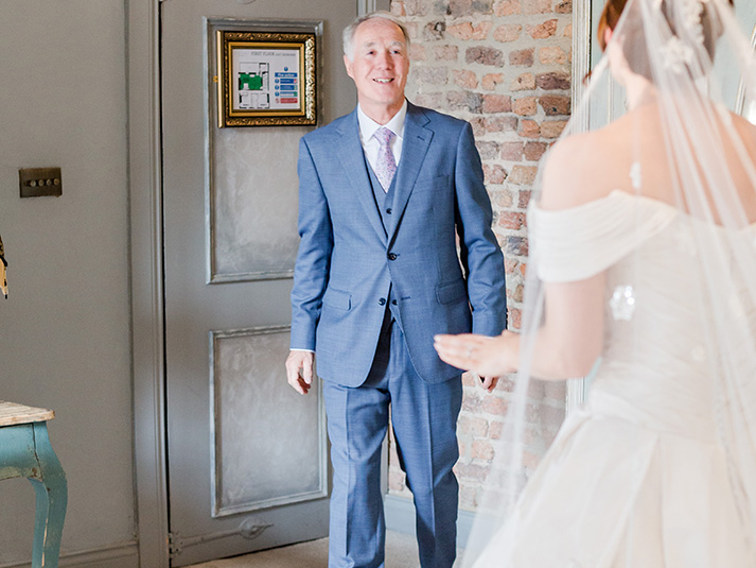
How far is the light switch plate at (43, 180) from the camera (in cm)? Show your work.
Edge pixels: (19, 182), (61, 182)
Real size: about 13.3 cm
Size in pixels = 61 - 19 = 42 px
Focal length: about 1360 px
Depth = focal length * real size / size in pixels = 1360 * 13.3 / 42 = 430.7 cm
